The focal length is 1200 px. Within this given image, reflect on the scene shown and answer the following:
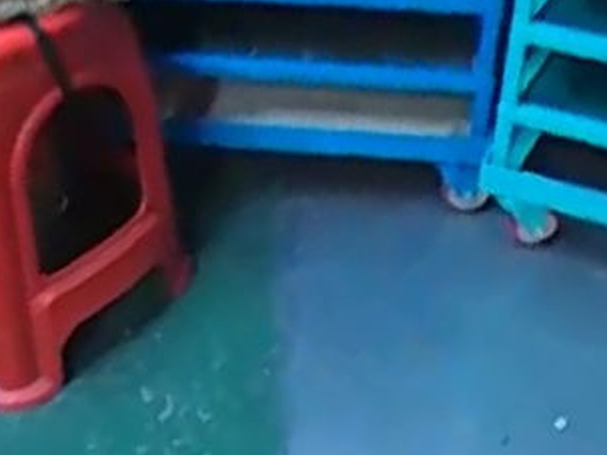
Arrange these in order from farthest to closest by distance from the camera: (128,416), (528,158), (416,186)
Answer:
(416,186) > (528,158) > (128,416)

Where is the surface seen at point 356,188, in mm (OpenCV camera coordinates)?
(80, -59, 1830)

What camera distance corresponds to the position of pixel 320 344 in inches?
61.31

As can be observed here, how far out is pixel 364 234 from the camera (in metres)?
1.758

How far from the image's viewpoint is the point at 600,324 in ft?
5.426

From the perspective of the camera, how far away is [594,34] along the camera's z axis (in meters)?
1.532

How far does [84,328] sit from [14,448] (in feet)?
0.601

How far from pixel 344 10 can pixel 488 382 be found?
0.612 m

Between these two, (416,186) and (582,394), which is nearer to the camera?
(582,394)

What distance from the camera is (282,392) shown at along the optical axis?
1508 mm

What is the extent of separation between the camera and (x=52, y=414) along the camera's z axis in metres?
1.464

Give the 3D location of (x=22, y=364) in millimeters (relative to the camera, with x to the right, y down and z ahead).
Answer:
(-353, 172, 1487)

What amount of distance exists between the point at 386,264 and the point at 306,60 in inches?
13.80

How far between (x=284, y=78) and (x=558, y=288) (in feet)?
1.713

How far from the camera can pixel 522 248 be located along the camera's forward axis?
5.446ft

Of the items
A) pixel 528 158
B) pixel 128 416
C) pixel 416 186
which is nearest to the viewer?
pixel 128 416

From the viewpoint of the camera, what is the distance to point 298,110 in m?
1.858

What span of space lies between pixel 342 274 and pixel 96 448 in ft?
1.500

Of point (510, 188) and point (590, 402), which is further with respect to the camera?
point (510, 188)

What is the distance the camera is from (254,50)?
177.6 centimetres

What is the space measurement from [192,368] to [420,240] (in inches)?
17.66

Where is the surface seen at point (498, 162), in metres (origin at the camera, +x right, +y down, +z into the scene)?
(0.260, -0.087, 1.627)
